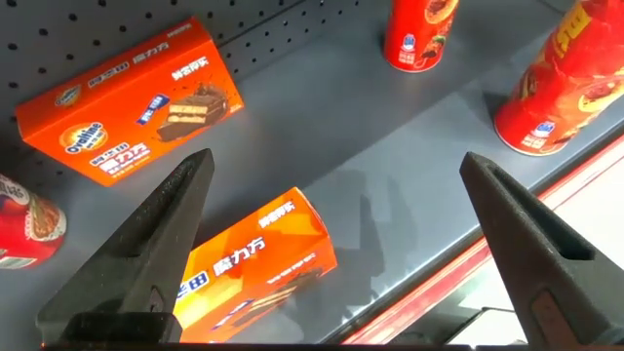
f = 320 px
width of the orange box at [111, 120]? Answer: Approximately 10.3 cm.
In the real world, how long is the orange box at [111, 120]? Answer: Approximately 17.1 cm.
